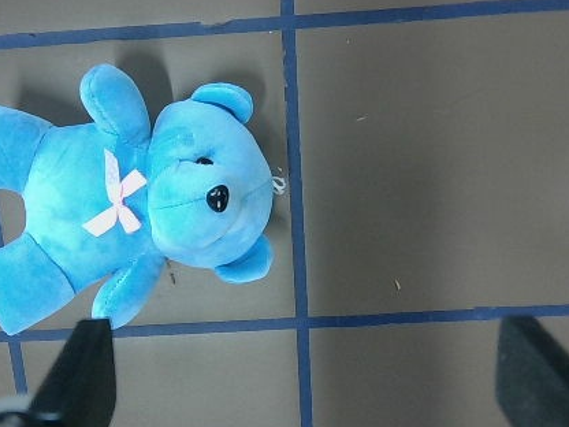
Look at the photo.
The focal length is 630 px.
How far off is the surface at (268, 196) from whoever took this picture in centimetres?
44.6 cm.
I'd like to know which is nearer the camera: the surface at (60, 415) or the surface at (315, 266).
The surface at (60, 415).
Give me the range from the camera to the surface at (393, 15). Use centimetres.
45.1 cm.
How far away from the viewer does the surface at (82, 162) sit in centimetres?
41.7 cm.
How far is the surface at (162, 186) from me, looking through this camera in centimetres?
39.6 cm.
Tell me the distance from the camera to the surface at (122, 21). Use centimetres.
44.7 cm.
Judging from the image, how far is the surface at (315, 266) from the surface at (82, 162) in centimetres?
19.0 cm.
